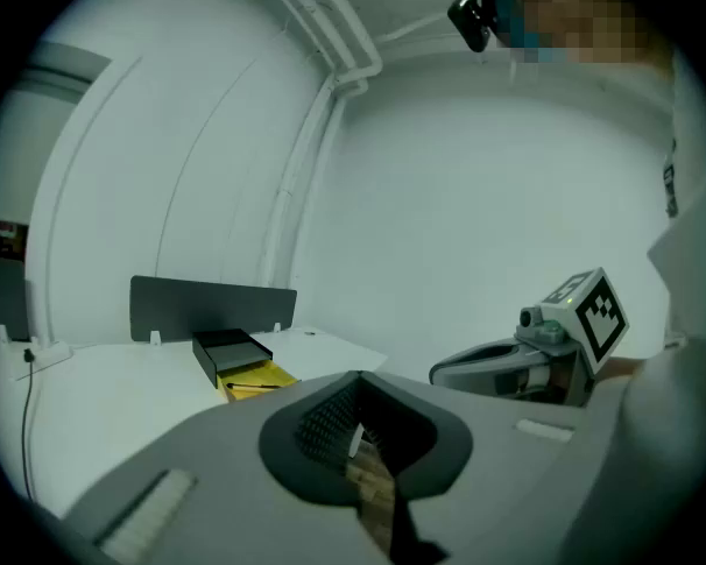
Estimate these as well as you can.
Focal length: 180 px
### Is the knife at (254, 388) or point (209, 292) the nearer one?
the knife at (254, 388)

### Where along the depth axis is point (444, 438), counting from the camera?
1.5 inches

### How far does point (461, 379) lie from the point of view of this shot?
4.8 inches

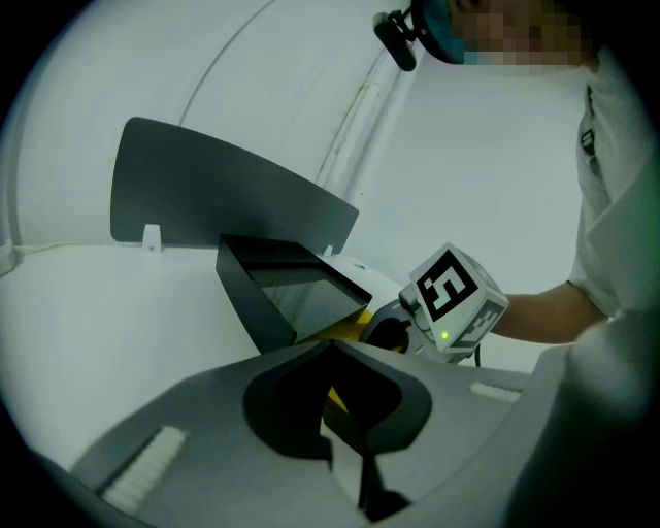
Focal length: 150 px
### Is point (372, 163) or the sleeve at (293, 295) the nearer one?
the sleeve at (293, 295)

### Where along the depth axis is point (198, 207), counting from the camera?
10.4 inches

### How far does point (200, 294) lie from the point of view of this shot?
8.1 inches

